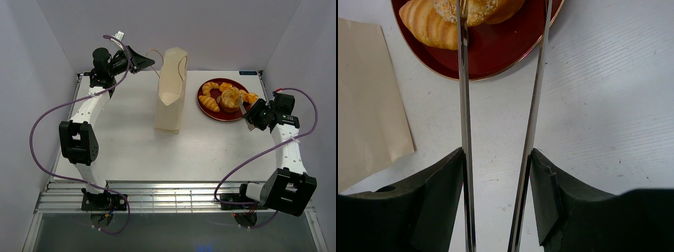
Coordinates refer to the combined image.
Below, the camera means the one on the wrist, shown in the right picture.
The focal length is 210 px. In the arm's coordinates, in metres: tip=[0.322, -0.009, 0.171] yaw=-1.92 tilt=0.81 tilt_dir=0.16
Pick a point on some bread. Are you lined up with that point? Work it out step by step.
Bread: pixel (438, 23)
Spot straight below the gripper: (553, 121)
Error right in the picture ≈ -0.159 m
Error up in the picture ≈ 0.135 m
Picture right, in the arm's axes = (cos(yaw), sin(yaw)) = (cos(-1.92), sin(-1.92)) = (-0.342, -0.940)
Picture up, in the arm's axes = (-sin(yaw), cos(yaw)) = (0.940, -0.342)
Move = error right × picture right + error up × picture up = -0.159 × (-0.342, -0.940) + 0.135 × (0.940, -0.342) = (0.181, 0.103) m
New position = tip + move = (0.322, -0.009) + (0.181, 0.103) = (0.503, 0.094) m
Length of the move = √(0.181² + 0.103²) = 0.208 m
Lined up (within 0.02 m)? 0.208 ≥ 0.02, so no
